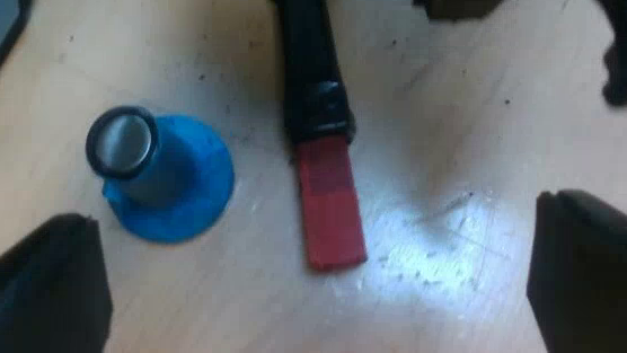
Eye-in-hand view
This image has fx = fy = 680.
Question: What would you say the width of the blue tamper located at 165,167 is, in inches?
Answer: 1.9 inches

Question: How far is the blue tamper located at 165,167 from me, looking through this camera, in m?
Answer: 0.224 meters

